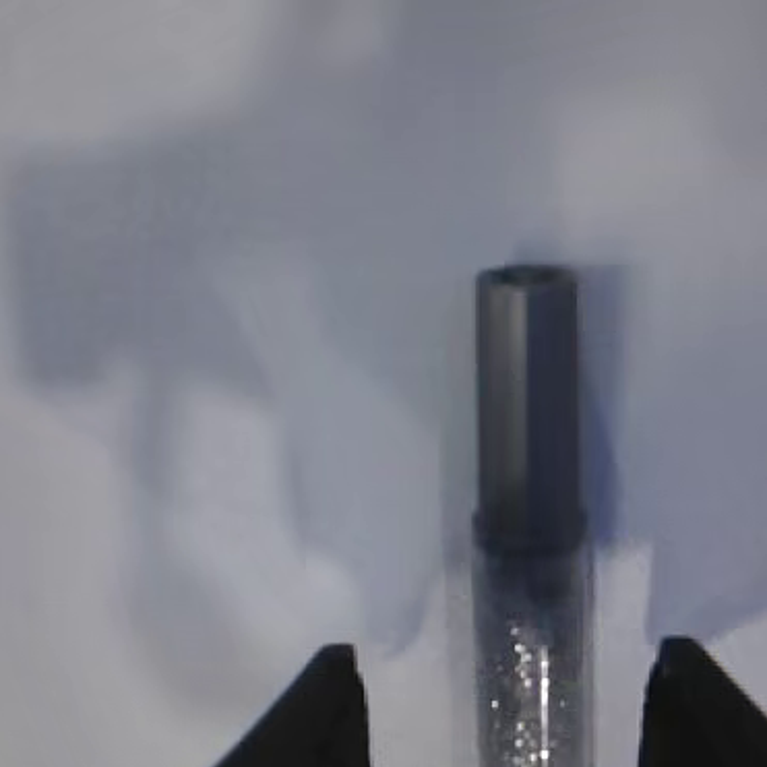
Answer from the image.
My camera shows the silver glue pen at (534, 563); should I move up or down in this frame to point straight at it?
up
